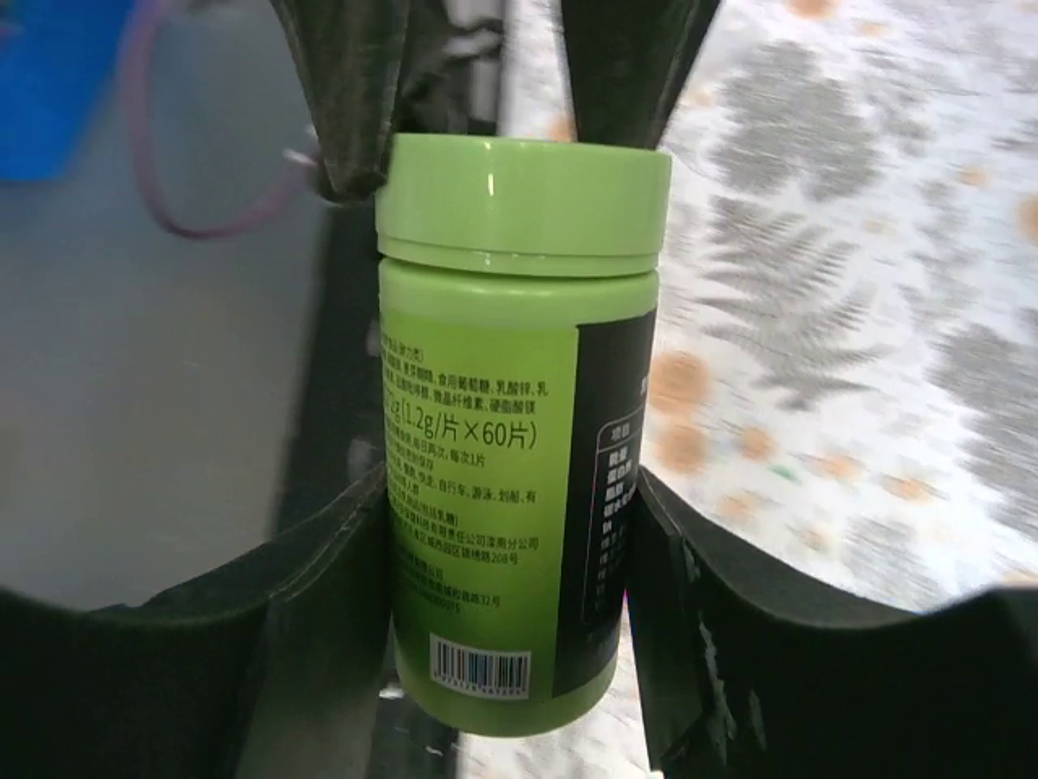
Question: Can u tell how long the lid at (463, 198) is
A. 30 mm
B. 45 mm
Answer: B

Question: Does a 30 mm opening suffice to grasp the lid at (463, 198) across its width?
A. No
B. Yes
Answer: B

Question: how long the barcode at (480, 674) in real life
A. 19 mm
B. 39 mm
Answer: A

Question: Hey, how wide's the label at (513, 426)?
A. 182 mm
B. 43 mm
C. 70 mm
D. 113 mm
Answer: B

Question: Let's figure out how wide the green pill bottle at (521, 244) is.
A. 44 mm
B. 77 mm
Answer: A

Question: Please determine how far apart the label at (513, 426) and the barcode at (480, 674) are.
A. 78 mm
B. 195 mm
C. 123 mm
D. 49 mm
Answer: D

